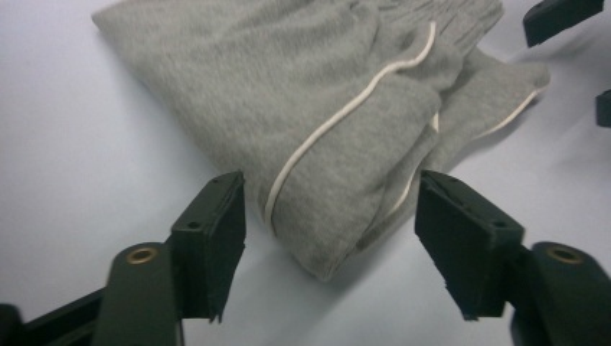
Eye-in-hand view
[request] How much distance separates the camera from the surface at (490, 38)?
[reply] about 23.4 centimetres
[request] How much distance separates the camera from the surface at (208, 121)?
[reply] about 14.9 centimetres
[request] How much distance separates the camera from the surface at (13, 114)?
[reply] about 18.3 centimetres
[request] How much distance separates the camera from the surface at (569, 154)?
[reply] about 17.6 centimetres
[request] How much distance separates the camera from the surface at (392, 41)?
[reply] about 19.3 centimetres
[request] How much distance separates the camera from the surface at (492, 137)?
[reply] about 18.2 centimetres
